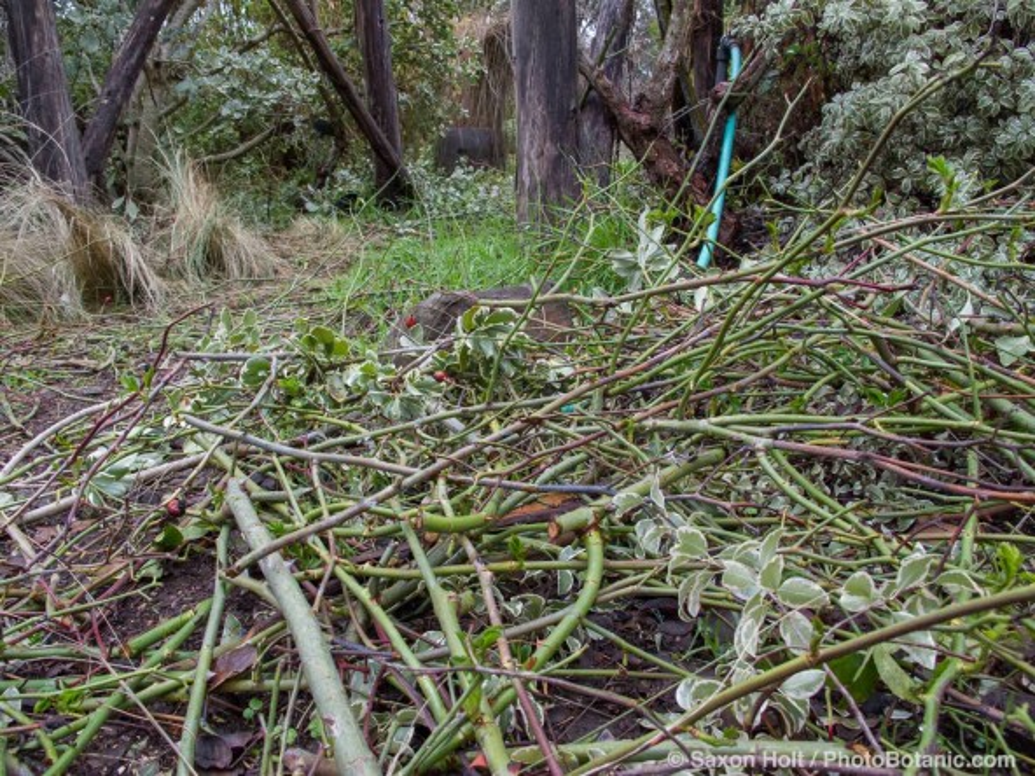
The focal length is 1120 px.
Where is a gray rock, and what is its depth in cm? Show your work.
Pixel: (460, 303)
Edges: (395, 322), (570, 311)
Size in the image = sqrt((570 - 395)**2 + (322 - 311)**2) = 175 px
Real size ~ 46.3 cm
Distance = focal length * real size / size in the image = 1120 * 46.3 / 175 = 296.3 cm
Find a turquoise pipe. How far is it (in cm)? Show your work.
Pixel: (722, 156)
Edges: (707, 268), (733, 41)
Size in the image = sqrt((733 - 707)**2 + (268 - 41)**2) = 228 px
Real size ~ 83.6 cm
Distance = focal length * real size / size in the image = 1120 * 83.6 / 228 = 410.7 cm
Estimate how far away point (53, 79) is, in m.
4.242
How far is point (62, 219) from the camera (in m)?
4.024
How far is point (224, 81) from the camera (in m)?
5.559
